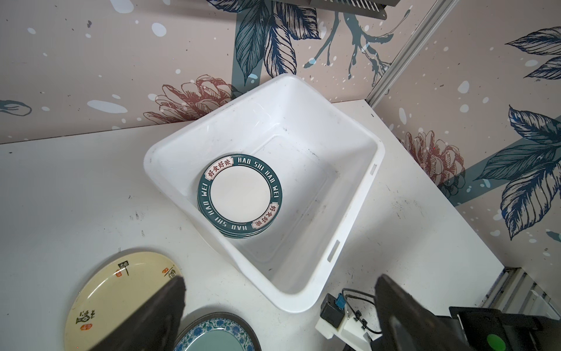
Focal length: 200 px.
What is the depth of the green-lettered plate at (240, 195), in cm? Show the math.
Real span: about 18.0 cm
Opposite edges: (210, 164), (269, 224)
Span in the image = sqrt((269 - 210)^2 + (224 - 164)^2) = 84 px
Distance from the camera = focal length * real span / span in the image = 200 * 18.0 / 84 = 42.9 cm
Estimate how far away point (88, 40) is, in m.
0.337
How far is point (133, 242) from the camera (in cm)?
35.7
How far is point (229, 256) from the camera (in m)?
0.261
